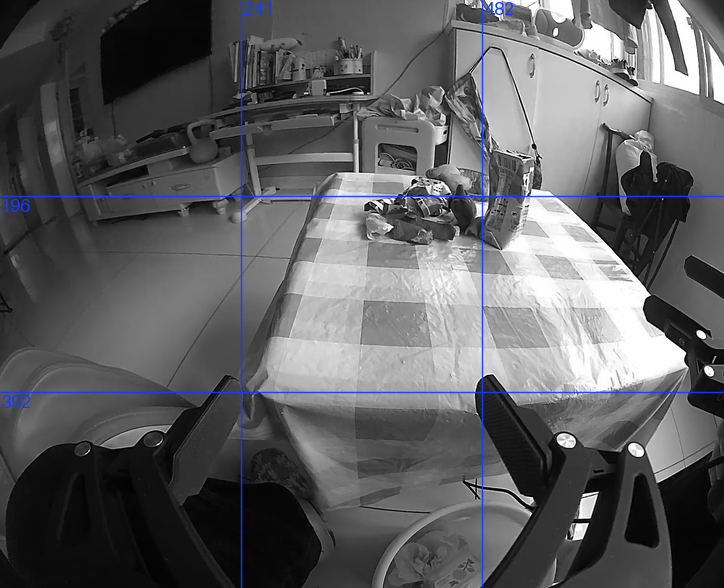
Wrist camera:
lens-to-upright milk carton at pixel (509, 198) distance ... 313 millimetres.
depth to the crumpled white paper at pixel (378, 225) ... 351 millimetres.
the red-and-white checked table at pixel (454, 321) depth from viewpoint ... 249 millimetres.
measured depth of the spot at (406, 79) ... 1213 millimetres.
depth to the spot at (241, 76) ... 1117 millimetres.
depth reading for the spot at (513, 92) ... 965 millimetres.
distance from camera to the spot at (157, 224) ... 1480 millimetres.
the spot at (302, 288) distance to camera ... 279 millimetres.
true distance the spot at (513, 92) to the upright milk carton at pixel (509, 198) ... 1161 millimetres.
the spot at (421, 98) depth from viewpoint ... 1078 millimetres.
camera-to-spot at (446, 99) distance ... 1050 millimetres.
